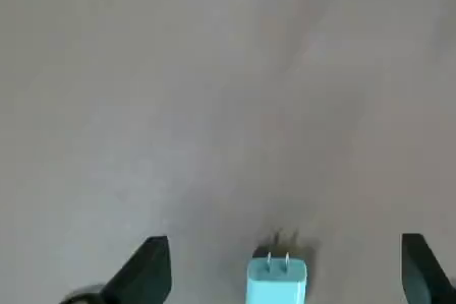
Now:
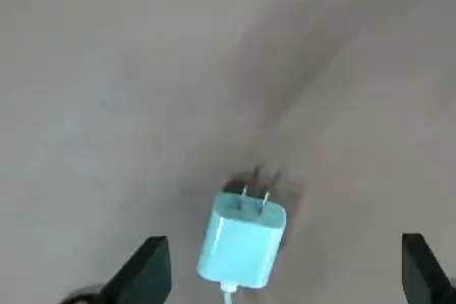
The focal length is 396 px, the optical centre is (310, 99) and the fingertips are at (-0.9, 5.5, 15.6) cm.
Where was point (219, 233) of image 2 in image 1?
[255, 294]
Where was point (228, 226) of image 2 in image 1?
[261, 286]
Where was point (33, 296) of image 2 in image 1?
out of view
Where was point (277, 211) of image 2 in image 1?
[299, 266]
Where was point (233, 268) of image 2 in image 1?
out of view
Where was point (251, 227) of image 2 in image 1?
[280, 284]
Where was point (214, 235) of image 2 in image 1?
[252, 296]
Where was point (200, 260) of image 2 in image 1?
out of view
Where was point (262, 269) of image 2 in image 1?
out of view
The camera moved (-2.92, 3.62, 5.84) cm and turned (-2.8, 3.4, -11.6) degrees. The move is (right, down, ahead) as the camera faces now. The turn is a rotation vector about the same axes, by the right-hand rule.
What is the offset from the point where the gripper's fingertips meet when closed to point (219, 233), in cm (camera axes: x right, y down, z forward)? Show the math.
Same point in image 1: (255, 294)
Lens distortion: small
With the camera's turn undone = (255, 294) rotated by (2.8, -3.4, 11.6) degrees = (196, 256)
Shift in x = 196 - 219 = -23 px
Pixels from centre = 196 - 310 = -114 px
Depth = (focal length * move right - pixels from centre * move ahead) / shift = (396 * (-2.92) - (-114) * 5.84) / (-23) = (-1156.32 - (-665.76)) / (-23) = -490.56 / (-23) = 21.3 cm
Right of the camera = (x - centre x) * depth / focal length = (219 - 310) * 21.3 / 396 = -4.9 cm
Down from the camera = (y - centre y) * depth / focal length = (233 - 99) * 21.3 / 396 = 7.2 cm
Offset = (right, down, depth) - fingertips = (-4.9, 7.2, 21.3) - (-0.9, 5.5, 15.6) = (-4.0, 1.7, 5.7) cm
Between the fingers? no
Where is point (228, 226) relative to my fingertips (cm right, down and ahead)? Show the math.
Same point in image 1: (261, 286)
Lens distortion: small
With the camera's turn undone = (261, 286) rotated by (2.8, -3.4, 11.6) degrees = (204, 249)
Shift in x = 204 - 228 = -24 px
Pixels from centre = 204 - 310 = -106 px
Depth = (focal length * move right - pixels from centre * move ahead) / shift = (396 * (-2.92) - (-106) * 5.84) / (-24) = (-1156.32 - (-619.04)) / (-24) = -537.28 / (-24) = 22.4 cm
Right of the camera = (x - centre x) * depth / focal length = (228 - 310) * 22.4 / 396 = -4.6 cm
Down from the camera = (y - centre y) * depth / focal length = (226 - 99) * 22.4 / 396 = 7.2 cm
Offset = (right, down, depth) - fingertips = (-4.6, 7.2, 22.4) - (-0.9, 5.5, 15.6) = (-3.7, 1.7, 6.8) cm
Between the fingers? no
